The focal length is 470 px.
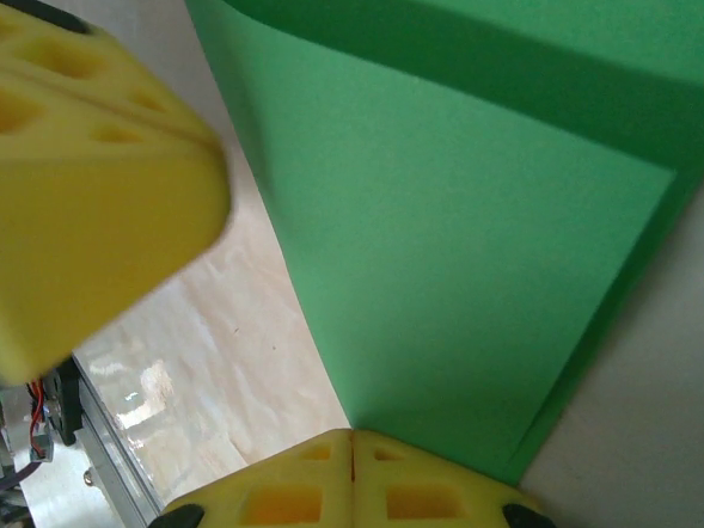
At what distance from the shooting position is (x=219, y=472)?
0.490ft

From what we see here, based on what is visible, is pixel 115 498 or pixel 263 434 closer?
pixel 263 434

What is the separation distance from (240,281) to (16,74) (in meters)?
0.063

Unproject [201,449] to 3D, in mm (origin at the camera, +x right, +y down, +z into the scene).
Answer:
(-51, 63, 156)

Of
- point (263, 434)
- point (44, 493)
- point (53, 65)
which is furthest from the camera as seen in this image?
point (44, 493)

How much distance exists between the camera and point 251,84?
0.088 meters

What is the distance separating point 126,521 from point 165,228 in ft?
0.825

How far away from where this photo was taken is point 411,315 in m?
0.073

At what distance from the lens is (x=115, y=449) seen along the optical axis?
9.77 inches

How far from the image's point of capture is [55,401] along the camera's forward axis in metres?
0.287

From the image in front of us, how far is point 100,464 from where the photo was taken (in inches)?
10.72

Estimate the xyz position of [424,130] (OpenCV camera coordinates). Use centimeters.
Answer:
(1.0, -1.8, 6.6)

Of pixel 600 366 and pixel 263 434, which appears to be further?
pixel 263 434

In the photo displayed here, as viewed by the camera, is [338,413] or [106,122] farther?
[338,413]

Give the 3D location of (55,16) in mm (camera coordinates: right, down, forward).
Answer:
(-50, -42, 80)

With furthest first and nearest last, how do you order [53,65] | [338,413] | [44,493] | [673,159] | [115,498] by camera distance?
[44,493] → [115,498] → [338,413] → [53,65] → [673,159]

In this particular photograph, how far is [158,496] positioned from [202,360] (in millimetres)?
108

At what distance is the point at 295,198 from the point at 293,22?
1.18 inches

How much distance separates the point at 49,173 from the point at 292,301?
5.6 cm

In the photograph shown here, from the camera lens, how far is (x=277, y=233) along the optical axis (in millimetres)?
98

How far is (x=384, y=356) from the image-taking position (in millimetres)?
80

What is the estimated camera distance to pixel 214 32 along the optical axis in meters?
0.094

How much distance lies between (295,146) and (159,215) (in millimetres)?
28
